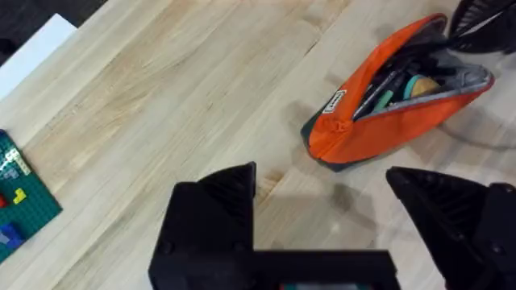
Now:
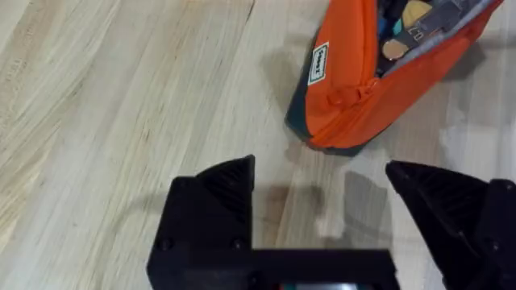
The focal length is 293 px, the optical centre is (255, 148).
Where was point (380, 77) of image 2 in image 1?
[360, 124]
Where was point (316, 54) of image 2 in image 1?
[336, 95]
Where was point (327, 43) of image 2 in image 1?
[345, 91]
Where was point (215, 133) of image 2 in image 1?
[252, 121]
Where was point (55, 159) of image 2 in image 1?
[153, 100]
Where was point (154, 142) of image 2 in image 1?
[212, 112]
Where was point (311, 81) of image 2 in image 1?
[325, 111]
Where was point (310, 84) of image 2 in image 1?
[323, 112]
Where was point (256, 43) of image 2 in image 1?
[305, 72]
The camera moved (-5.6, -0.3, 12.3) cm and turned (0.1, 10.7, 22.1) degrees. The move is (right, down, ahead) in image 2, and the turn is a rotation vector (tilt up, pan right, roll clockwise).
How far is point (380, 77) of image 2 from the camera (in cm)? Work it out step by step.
Match in image 1: (360, 124)
Lens distortion: small
With the camera's turn undone = (360, 124) rotated by (-0.1, -10.7, -22.1) degrees = (287, 100)
Shift in x = 287 - 380 = -93 px
Pixels from centre = 287 - 255 = 32 px
Depth = (focal length * move right - pixels from centre * move ahead) / shift = (293 * (-5.6) - 32 * 12.3) / (-93) = (-1640.8 - 393.6) / (-93) = -2034.4 / (-93) = 21.9 cm
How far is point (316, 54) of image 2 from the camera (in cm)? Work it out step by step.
Match in image 1: (336, 95)
Lens distortion: small
With the camera's turn undone = (336, 95) rotated by (-0.1, -10.7, -22.1) degrees = (256, 81)
Shift in x = 256 - 316 = -60 px
Pixels from centre = 256 - 255 = 1 px
Depth = (focal length * move right - pixels from centre * move ahead) / shift = (293 * (-5.6) - 1 * 12.3) / (-60) = (-1640.8 - 12.3) / (-60) = -1653.1 / (-60) = 27.6 cm
